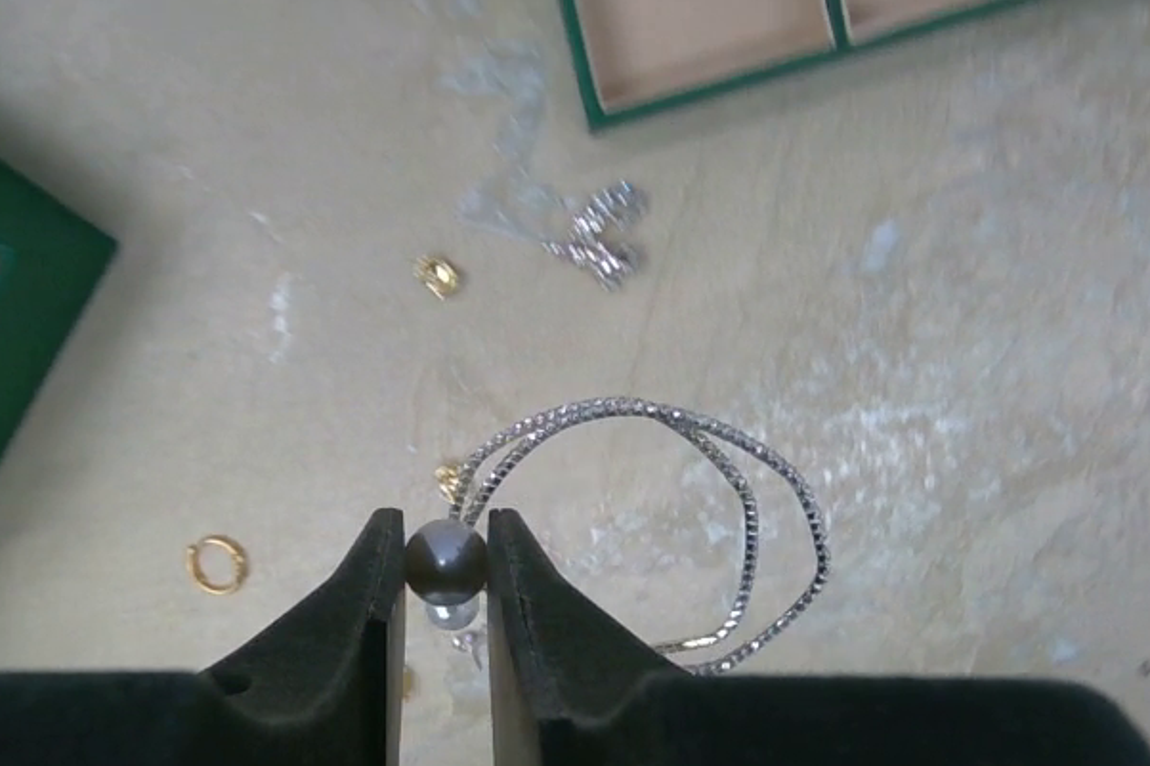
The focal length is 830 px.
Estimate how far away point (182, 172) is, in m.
0.27
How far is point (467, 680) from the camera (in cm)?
30.3
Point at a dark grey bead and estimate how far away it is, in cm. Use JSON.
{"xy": [444, 560], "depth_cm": 12.4}
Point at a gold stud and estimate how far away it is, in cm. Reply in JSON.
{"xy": [432, 270], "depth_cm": 26.7}
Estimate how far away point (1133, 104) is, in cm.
23.0
